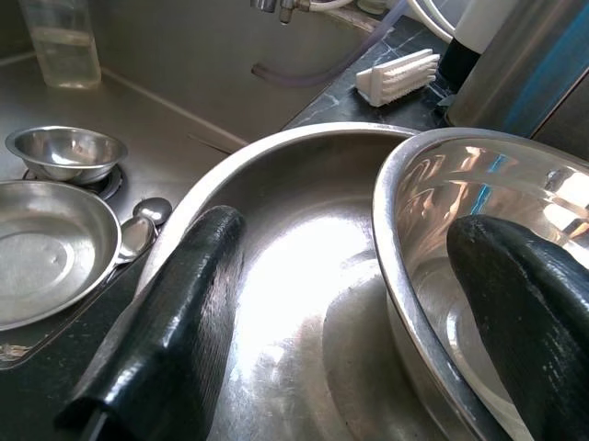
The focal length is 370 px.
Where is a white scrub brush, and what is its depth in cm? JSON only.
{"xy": [398, 75], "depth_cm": 24.5}
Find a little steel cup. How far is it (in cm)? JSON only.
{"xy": [67, 152], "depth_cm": 44.6}
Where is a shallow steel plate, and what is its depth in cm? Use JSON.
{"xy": [46, 249], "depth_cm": 36.3}
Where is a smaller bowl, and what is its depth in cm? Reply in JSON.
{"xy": [431, 248], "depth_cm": 15.1}
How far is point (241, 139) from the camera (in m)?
0.547
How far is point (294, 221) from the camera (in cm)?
15.2
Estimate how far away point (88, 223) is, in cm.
38.9
